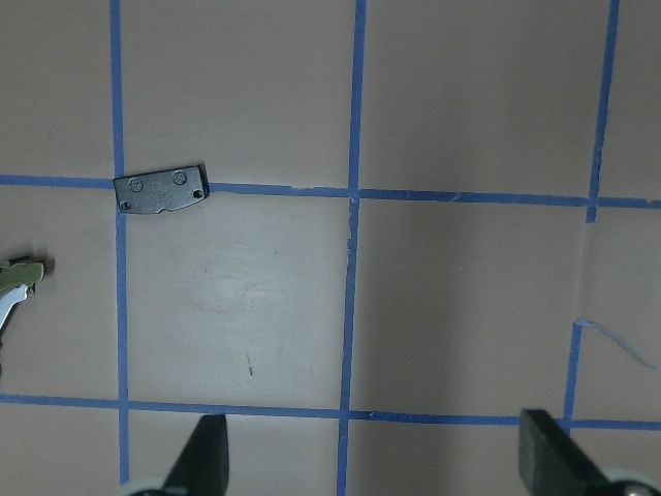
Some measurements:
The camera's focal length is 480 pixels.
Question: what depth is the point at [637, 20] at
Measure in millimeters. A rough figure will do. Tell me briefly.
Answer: That's 462 mm.

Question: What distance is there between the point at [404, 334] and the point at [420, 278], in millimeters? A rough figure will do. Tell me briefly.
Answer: Around 62 mm.

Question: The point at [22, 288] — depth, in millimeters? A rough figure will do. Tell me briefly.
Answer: Somewhere near 494 mm.

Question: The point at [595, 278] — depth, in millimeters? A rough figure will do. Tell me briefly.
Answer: Depth: 497 mm.

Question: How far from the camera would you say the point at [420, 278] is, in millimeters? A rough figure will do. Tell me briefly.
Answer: It's roughly 500 mm from the lens.

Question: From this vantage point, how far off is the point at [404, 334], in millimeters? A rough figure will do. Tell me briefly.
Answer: 509 mm, roughly.

